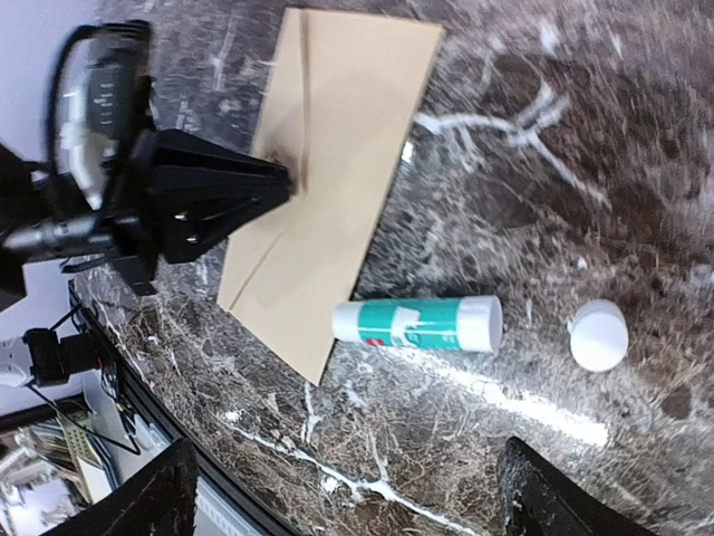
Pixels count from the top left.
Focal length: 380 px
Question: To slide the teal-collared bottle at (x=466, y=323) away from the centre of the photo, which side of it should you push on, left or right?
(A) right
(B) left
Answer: B

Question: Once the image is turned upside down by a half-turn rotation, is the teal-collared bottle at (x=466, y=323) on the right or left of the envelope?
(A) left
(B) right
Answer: A

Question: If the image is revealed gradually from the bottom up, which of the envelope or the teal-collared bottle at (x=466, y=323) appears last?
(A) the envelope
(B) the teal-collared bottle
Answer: A

